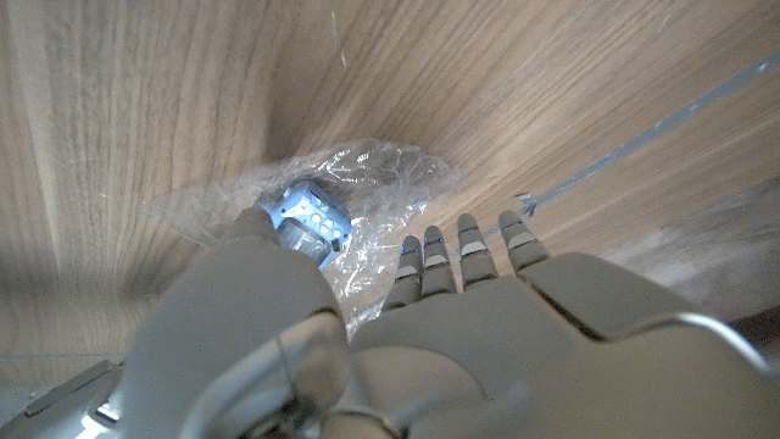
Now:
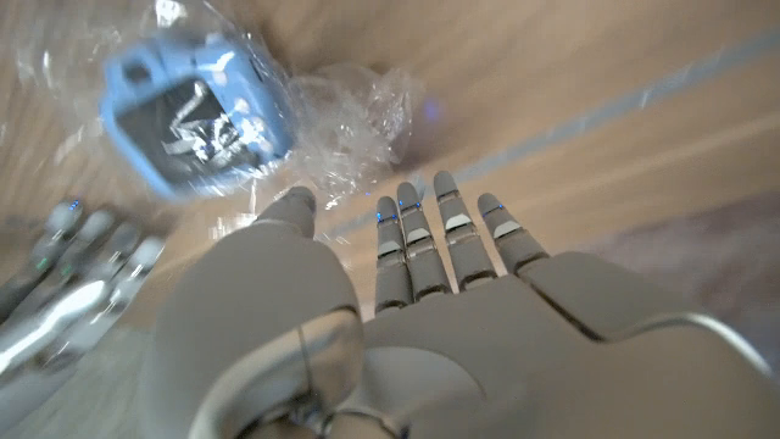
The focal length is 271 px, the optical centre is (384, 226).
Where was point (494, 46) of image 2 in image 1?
[590, 105]
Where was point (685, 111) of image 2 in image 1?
out of view
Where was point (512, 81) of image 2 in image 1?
[608, 120]
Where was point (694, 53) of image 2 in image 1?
out of view
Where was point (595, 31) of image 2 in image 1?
[687, 64]
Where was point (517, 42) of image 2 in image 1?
[611, 95]
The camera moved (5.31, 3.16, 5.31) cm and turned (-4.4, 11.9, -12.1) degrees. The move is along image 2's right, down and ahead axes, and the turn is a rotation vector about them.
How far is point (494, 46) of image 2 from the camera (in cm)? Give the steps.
Match in image 1: (590, 105)
Lens distortion: small, but non-square pixels can throw off triangulation
Estimated depth ≈ 16.1 cm
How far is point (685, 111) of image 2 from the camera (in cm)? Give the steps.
Match in image 1: out of view, so can't triangulate
Estimated depth ≈ 22.0 cm
